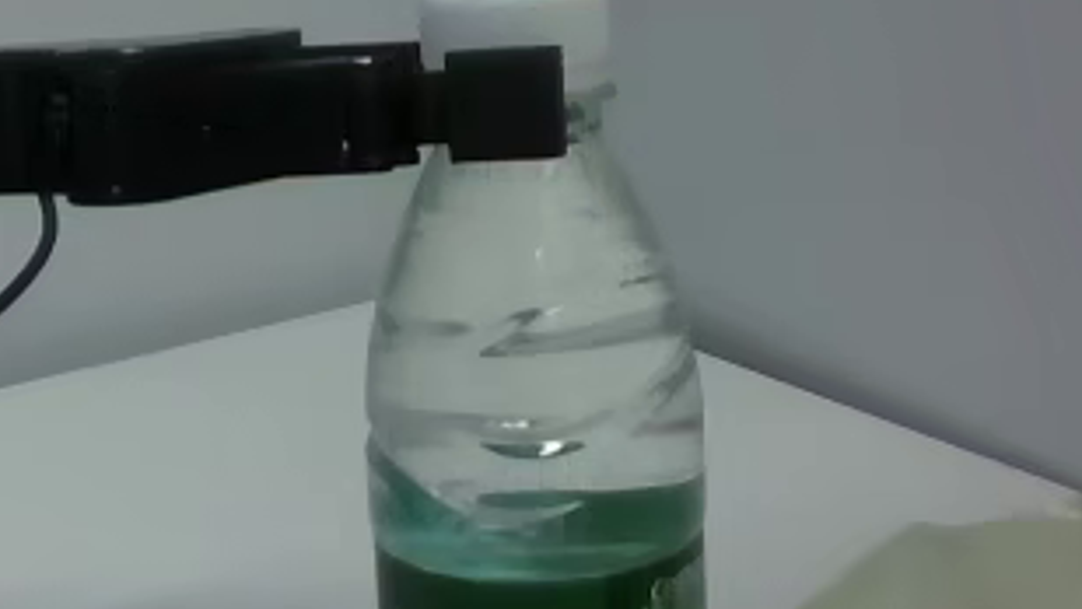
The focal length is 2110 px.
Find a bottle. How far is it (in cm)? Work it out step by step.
Location: (533, 376)
Opposite edges: (373, 498), (702, 492)
Span in pixels = √((702 − 373)² + (498 − 492)²) = 329 px
Real span ≈ 5.6 cm
Distance = focal length × real span ÷ span in pixels = 2110 × 5.6 ÷ 329 = 35.9 cm
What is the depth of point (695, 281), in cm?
78.1
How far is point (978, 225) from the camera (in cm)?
62.5
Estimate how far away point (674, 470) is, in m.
0.355
